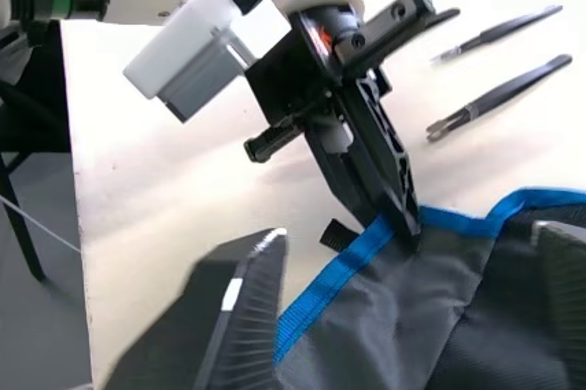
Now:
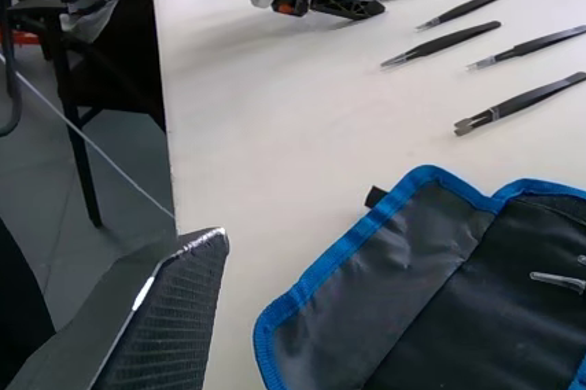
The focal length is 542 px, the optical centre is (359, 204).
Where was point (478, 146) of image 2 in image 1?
[458, 151]
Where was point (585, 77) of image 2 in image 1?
[568, 60]
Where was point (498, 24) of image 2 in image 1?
[457, 11]
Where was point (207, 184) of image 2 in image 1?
[129, 236]
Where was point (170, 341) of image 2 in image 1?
on the gripper
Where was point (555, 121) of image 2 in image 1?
[545, 113]
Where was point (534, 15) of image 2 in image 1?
out of view
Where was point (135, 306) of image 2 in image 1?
on the gripper
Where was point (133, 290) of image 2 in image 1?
on the gripper
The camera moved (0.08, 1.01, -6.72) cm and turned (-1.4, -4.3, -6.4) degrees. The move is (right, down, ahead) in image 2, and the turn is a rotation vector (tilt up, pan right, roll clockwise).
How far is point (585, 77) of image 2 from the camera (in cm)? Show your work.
Same point in image 1: (568, 60)
Lens distortion: small
Corrected for the turn = (568, 60) rotated by (1.4, 4.3, 6.4) degrees = (634, 68)
Shift in x = 634 − 585 = 49 px
Pixels from centre = 634 − 359 = 275 px
Depth = (focal length × move right − pixels from centre × move ahead) ÷ shift = (542 × 0.08 − 275 × (-6.72)) ÷ 49 = (43.36 − (-1848)) ÷ 49 = 1891.36 ÷ 49 = 38.6 cm
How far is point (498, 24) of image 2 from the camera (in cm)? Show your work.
Same point in image 1: (457, 11)
Lens distortion: small
Corrected for the turn = (457, 11) rotated by (1.4, 4.3, 6.4) degrees = (523, 7)
Shift in x = 523 − 498 = 25 px
Pixels from centre = 523 − 359 = 164 px
Depth = (focal length × move right − pixels from centre × move ahead) ÷ shift = (542 × 0.08 − 164 × (-6.72)) ÷ 25 = (43.36 − (-1102.08)) ÷ 25 = 1145.44 ÷ 25 = 45.8 cm
